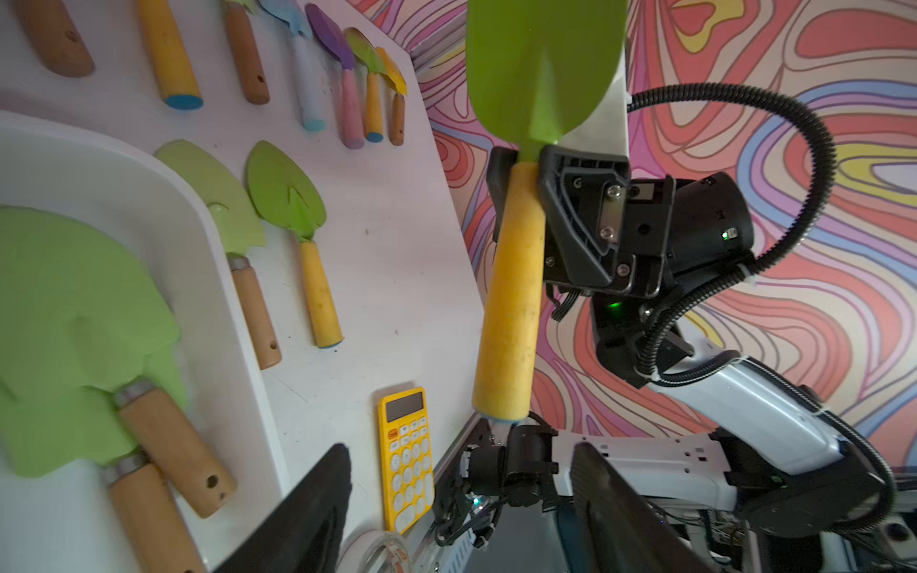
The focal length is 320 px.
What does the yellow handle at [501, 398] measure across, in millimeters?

22 mm.

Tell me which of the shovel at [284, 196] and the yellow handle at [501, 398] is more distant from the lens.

The shovel.

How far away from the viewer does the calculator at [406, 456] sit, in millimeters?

372 mm.

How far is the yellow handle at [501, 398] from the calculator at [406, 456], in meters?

0.297 m.

